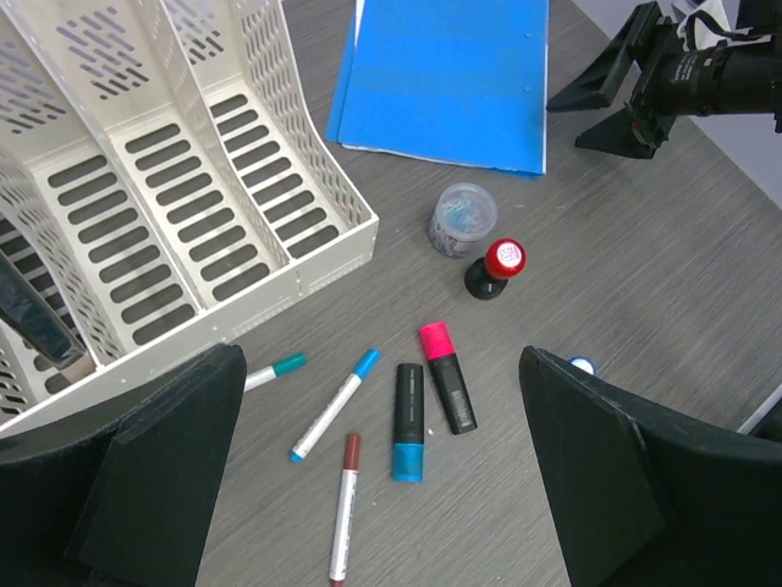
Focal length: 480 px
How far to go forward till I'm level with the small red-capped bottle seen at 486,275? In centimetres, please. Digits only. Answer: 23.1
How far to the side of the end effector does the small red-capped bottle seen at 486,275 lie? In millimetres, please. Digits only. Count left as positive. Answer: -97
